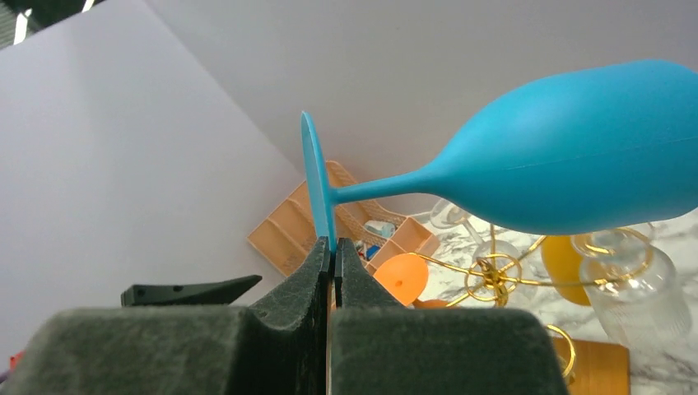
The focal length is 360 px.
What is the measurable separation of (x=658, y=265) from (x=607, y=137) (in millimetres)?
223

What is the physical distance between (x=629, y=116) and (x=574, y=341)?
1.743ft

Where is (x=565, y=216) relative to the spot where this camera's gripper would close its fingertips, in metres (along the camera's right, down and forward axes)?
(0.096, -0.012, 0.002)

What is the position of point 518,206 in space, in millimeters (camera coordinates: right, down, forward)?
(72, 3, 153)

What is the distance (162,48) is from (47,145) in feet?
1.244

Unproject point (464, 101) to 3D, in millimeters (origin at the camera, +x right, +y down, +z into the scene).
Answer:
(242, -209, 761)

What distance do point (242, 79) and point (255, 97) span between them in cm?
5.9

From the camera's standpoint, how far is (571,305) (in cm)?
61.0

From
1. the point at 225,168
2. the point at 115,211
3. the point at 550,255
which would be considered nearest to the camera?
the point at 550,255

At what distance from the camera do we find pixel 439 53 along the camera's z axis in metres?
0.704

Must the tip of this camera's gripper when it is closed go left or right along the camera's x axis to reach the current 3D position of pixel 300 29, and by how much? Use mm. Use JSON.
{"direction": "left", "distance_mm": 108}

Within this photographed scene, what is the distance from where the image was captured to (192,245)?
89.7 cm

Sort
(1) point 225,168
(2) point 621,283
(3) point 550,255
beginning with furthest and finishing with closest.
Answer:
(1) point 225,168 > (3) point 550,255 > (2) point 621,283

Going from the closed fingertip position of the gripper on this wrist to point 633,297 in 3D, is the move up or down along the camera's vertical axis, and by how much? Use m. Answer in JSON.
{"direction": "down", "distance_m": 0.062}

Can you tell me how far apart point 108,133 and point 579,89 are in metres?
0.939

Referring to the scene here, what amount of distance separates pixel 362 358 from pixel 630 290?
1.149 feet

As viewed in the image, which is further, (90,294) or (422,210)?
(422,210)

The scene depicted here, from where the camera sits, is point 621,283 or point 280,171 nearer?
point 621,283

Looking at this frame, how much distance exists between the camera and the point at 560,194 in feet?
0.478

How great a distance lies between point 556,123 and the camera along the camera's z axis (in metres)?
0.142

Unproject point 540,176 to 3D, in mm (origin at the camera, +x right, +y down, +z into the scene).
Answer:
(77, -9, 145)

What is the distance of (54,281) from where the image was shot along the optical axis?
69.7 cm

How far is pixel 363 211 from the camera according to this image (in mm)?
1150

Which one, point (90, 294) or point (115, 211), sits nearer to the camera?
point (90, 294)

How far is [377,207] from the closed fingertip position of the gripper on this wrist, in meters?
0.924

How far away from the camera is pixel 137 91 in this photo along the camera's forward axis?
875 millimetres

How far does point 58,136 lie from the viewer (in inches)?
29.51
